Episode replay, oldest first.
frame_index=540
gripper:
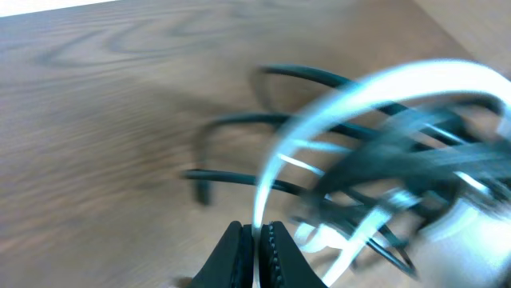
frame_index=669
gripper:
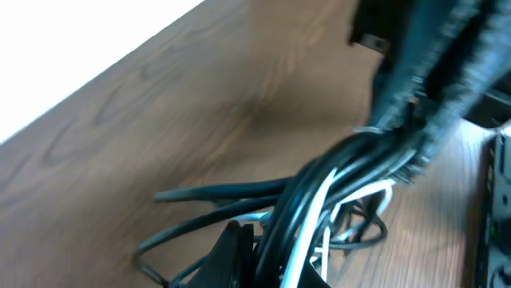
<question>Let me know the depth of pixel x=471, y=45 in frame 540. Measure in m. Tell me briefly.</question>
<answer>Roughly 0.682 m from the viewpoint.</answer>
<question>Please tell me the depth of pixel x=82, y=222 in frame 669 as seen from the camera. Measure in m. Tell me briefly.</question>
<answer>Approximately 0.372 m.</answer>
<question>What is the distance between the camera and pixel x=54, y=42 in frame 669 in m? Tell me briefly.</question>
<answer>It's 0.454 m away.</answer>
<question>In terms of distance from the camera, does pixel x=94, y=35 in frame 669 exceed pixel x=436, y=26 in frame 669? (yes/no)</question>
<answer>yes</answer>
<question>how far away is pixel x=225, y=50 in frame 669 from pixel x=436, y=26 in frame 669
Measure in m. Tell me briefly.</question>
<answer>Estimated: 0.560 m.</answer>
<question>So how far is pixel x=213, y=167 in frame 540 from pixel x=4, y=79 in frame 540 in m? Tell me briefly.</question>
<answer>That's roughly 0.305 m.</answer>
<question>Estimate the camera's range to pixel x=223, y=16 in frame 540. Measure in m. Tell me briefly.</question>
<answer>Estimated at 0.509 m.</answer>
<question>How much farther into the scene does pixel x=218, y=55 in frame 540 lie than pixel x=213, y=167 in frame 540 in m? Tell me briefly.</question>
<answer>Looks like 0.093 m.</answer>
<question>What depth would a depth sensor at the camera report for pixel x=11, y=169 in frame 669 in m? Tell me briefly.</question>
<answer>Pixel x=11, y=169 in frame 669 sits about 0.419 m away.</answer>
